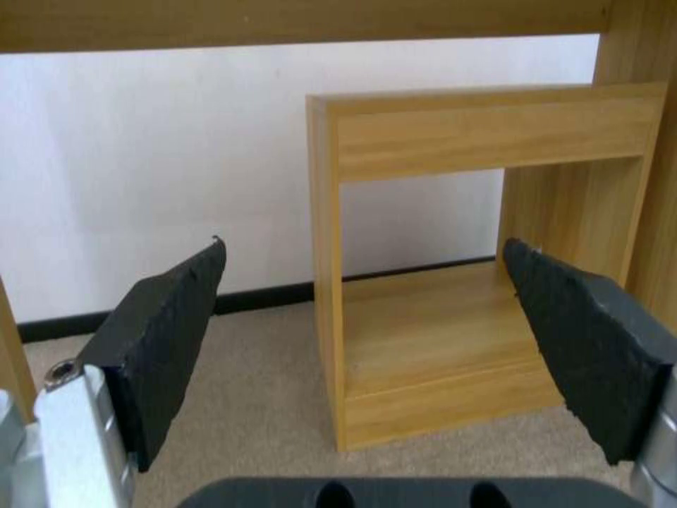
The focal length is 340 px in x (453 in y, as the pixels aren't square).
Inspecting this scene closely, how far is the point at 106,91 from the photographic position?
832 millimetres

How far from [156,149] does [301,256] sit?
1.462 feet

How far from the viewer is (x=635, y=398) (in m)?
0.073

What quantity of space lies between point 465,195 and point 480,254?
0.557 ft

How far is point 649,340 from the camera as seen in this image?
0.240ft

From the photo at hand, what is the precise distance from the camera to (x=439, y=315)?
2.624ft

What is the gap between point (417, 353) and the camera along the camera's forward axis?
2.284ft

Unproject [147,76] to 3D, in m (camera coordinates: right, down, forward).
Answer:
(-0.479, -0.335, 0.841)

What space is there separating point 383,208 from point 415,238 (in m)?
0.134

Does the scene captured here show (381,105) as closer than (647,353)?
No

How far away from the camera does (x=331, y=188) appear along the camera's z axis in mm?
513

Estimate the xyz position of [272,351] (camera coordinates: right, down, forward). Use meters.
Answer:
(-0.171, 0.185, 0.878)

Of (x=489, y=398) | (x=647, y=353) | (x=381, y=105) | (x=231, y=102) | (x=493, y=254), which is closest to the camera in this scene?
(x=647, y=353)

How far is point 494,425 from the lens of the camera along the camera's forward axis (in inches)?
26.09

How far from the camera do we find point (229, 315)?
1.017m

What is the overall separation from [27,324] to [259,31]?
0.901 m

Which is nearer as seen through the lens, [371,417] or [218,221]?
[371,417]

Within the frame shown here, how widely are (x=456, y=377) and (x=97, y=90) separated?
965mm

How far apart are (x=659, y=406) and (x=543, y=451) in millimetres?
666

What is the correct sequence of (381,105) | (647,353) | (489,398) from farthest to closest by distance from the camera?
(489,398) → (381,105) → (647,353)

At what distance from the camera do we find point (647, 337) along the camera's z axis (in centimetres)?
7.4

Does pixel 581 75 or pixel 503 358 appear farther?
pixel 581 75

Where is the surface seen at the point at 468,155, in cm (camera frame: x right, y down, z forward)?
(20.5, -11.8, 53.4)
